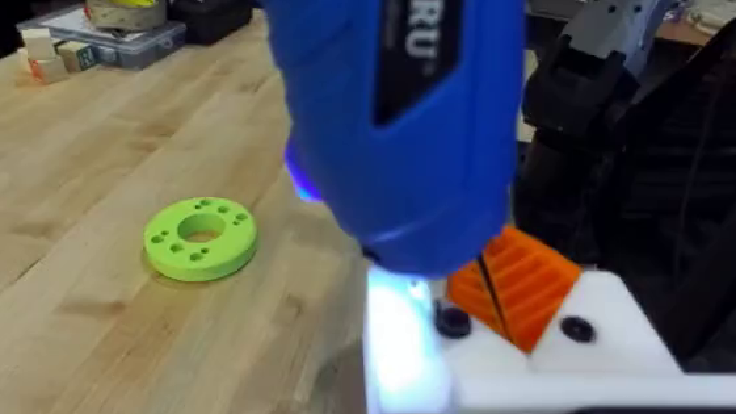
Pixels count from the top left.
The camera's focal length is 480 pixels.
<question>How far from the camera would you say the bright-green disc @ (202, 239) is? Roughly is fine. Tell me briefly.</question>
<answer>Measured from the camera, the bright-green disc @ (202, 239) is 398mm away.</answer>
<question>How far away from the viewer does the handle @ (391, 97) sit? Roughly is fine. Answer in a sentence.</question>
<answer>Seen from the camera, the handle @ (391, 97) lies at a depth of 77mm.</answer>
<question>Depth-wise, pixel (689, 13) or pixel (92, 385): which comes first? Answer in a sentence.</question>
<answer>Of pixel (689, 13) and pixel (92, 385), the one in front from the camera's view is pixel (92, 385).</answer>
<question>Please identify which of pixel (76, 149) and pixel (204, 405) is nearest the camera. Answer in a sentence.</question>
<answer>In this photo, of pixel (76, 149) and pixel (204, 405), the one closer to the camera is pixel (204, 405).</answer>
<question>Who's farther from the camera here, pixel (169, 388) or pixel (289, 205)? Answer in a sentence.</question>
<answer>Of the pair pixel (169, 388) and pixel (289, 205), the one farther out is pixel (289, 205).</answer>
<question>What's the depth of pixel (1, 329) in this frame? Roughly is fine. Answer in a sentence.</question>
<answer>As far as I can tell, pixel (1, 329) is 312mm from the camera.</answer>
